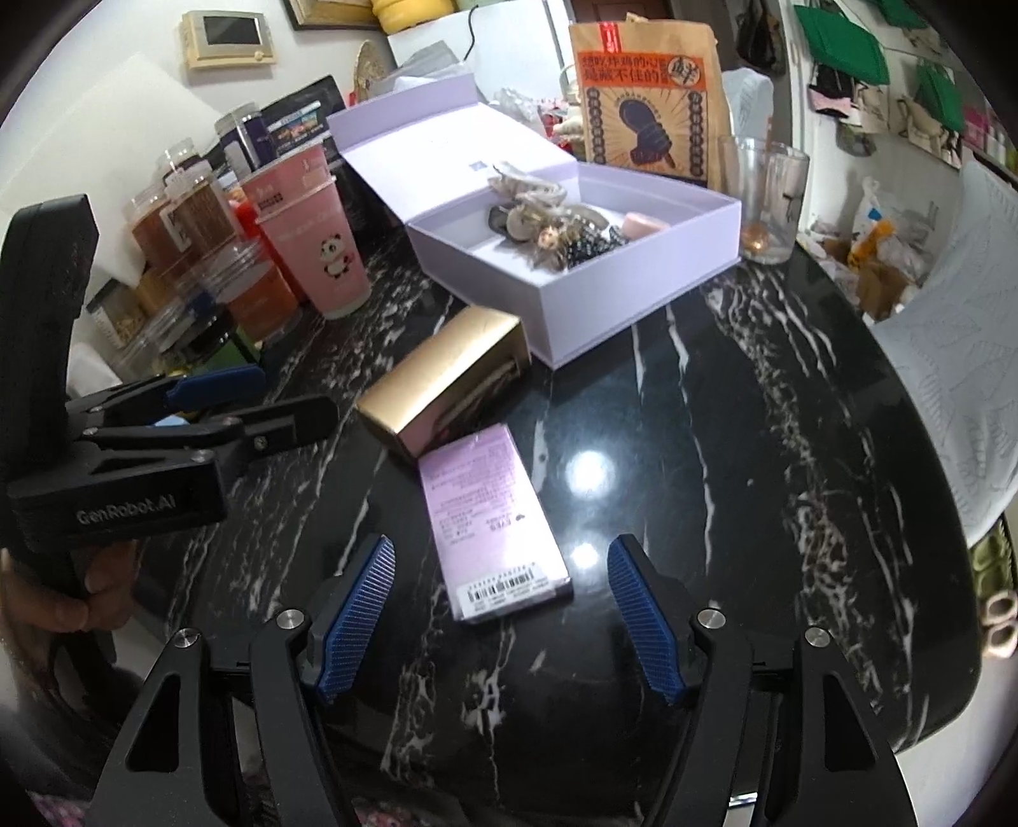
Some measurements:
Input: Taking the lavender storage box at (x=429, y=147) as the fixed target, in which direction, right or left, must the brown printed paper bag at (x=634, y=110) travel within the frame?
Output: left
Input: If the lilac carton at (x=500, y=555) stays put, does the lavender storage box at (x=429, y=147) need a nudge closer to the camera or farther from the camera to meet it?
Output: closer
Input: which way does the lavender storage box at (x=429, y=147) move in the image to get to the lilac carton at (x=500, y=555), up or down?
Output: down
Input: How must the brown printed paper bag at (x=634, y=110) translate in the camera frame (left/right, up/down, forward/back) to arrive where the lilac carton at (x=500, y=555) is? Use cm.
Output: left 14.0 centimeters, then down 39.1 centimeters, then back 13.1 centimeters
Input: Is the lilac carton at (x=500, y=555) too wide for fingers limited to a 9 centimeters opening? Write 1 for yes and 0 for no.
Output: 0
